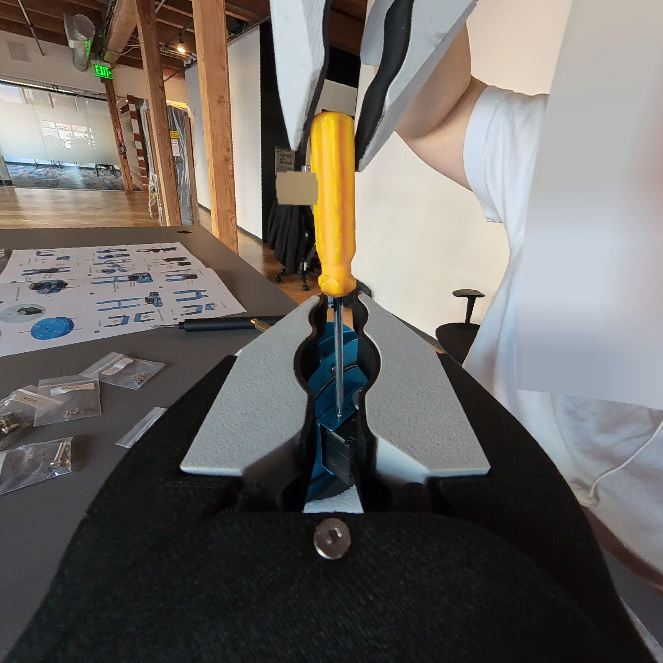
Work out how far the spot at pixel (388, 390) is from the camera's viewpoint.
about 3.2 inches
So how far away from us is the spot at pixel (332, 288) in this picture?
about 5.1 inches
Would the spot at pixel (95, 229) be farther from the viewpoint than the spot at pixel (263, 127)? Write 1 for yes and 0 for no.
0
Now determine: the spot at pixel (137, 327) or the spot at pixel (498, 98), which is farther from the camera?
the spot at pixel (137, 327)
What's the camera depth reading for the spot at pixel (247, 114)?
about 191.7 inches
